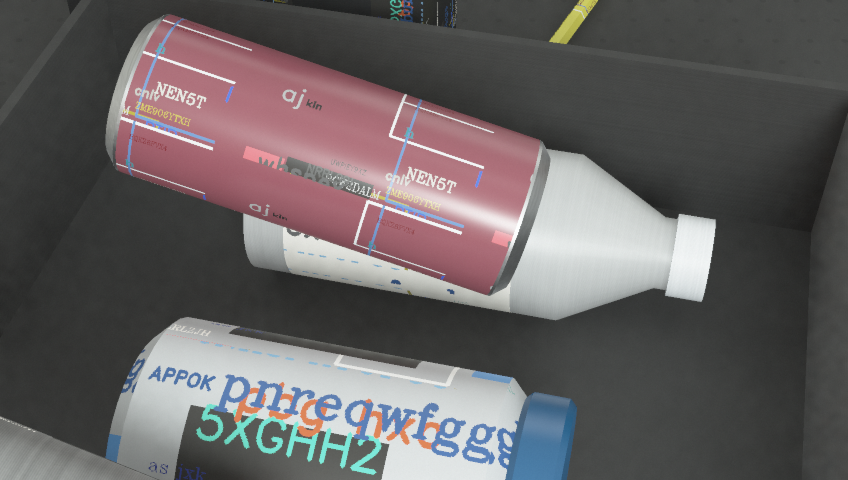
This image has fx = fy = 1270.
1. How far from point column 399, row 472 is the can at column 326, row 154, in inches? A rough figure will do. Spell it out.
four inches
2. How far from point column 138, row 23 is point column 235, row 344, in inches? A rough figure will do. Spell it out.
eight inches
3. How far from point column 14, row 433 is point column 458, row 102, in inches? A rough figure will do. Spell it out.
ten inches
